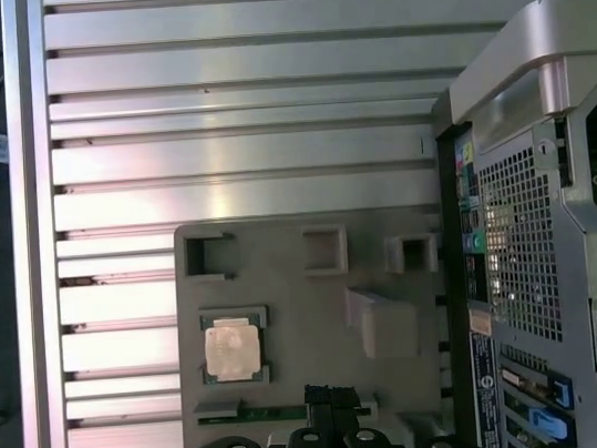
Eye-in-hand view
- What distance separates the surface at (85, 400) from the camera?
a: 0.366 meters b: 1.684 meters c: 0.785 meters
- a
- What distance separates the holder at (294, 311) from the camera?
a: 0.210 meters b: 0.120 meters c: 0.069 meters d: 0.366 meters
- d
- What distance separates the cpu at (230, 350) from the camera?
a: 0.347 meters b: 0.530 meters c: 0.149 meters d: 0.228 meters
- a
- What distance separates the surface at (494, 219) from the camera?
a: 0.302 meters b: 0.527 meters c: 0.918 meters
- a
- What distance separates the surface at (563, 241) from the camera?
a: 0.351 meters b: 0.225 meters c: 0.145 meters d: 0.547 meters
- b
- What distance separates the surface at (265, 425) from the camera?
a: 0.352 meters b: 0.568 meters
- a
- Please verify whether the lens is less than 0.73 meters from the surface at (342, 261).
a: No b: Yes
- b
